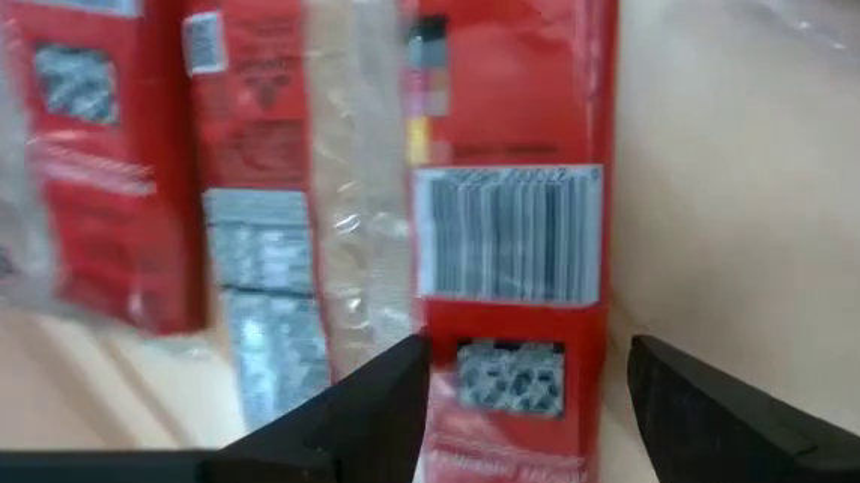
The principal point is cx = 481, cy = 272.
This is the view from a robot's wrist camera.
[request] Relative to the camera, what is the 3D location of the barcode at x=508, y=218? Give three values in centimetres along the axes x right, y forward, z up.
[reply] (0.5, 9.7, 1.1)
